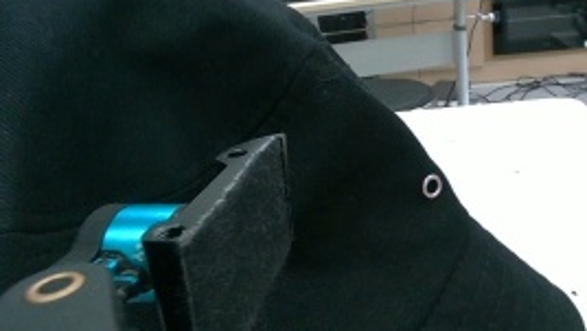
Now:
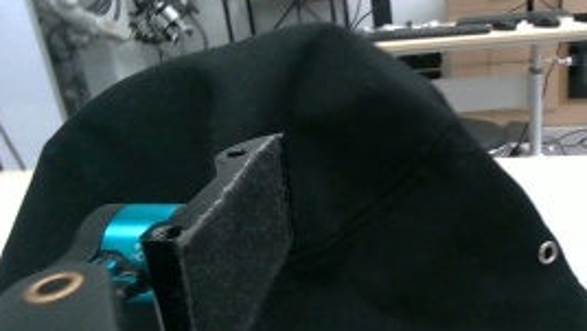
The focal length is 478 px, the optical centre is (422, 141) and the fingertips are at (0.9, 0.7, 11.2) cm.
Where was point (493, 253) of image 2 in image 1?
[371, 189]
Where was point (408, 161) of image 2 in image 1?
[268, 94]
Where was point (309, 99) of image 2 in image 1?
[142, 29]
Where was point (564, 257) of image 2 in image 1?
[451, 190]
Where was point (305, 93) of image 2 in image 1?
[136, 22]
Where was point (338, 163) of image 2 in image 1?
[186, 101]
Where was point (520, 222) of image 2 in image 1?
[397, 154]
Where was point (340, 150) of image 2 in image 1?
[187, 86]
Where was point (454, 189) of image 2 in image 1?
[321, 123]
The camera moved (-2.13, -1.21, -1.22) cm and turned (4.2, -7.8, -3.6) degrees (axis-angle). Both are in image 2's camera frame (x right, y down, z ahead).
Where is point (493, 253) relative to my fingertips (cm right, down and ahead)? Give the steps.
Same point in image 1: (371, 189)
Lens distortion: small
Without the rotation = (371, 189) rotated by (-4.2, 7.8, 3.6) degrees = (432, 223)
Shift in x = 432 − 493 = -61 px
Pixels from centre = 432 − 422 = 10 px
Depth = (focal length × move right − pixels from centre × move ahead) / shift = (478 × (-2.13) − 10 × (-1.22)) / (-61) = (-1018.14 − (-12.2)) / (-61) = -1005.94 / (-61) = 16.5 cm
Right of the camera = (x − centre x) × depth / focal length = (493 − 422) × 16.5 / 478 = 2.5 cm
Down from the camera = (y − centre y) × depth / focal length = (253 − 141) × 16.5 / 478 = 3.9 cm
From the fingertips = (right, down, depth) − fingertips = (2.5, 3.9, 16.5) − (0.9, 0.7, 11.2) = (1.6, 3.2, 5.3) cm
Between the fingers? no
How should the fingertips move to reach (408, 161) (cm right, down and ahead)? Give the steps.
Same point in image 1: (268, 94)
Lens distortion: small
Without the rotation = (268, 94) rotated by (-4.2, 7.8, 3.6) degrees = (340, 123)
Shift in x = 340 − 408 = -68 px
Pixels from centre = 340 − 422 = -82 px
Depth = (focal length × move right − pixels from centre × move ahead) / shift = (478 × (-2.13) − (-82) × (-1.22)) / (-68) = (-1018.14 − 100.04) / (-68) = -1118.18 / (-68) = 16.4 cm
Right of the camera = (x − centre x) × depth / focal length = (408 − 422) × 16.4 / 478 = -0.5 cm
Down from the camera = (y − centre y) × depth / focal length = (161 − 141) × 16.4 / 478 = 0.7 cm
From the fingertips = (right, down, depth) − fingertips = (-0.5, 0.7, 16.4) − (0.9, 0.7, 11.2) = (-1.4, 0.0, 5.2) cm
Between the fingers? no
